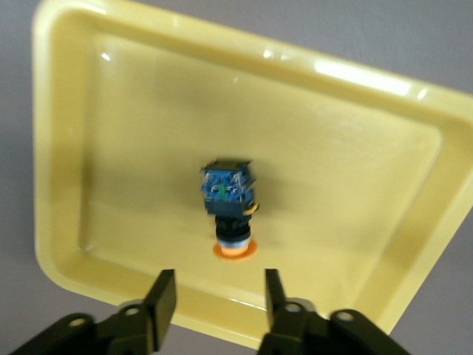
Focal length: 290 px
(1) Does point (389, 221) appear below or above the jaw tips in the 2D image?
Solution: above
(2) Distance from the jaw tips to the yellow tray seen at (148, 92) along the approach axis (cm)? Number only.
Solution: 8.1
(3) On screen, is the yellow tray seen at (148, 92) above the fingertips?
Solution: yes
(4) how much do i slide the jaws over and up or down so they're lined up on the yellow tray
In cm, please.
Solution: left by 6.0 / up by 12.0
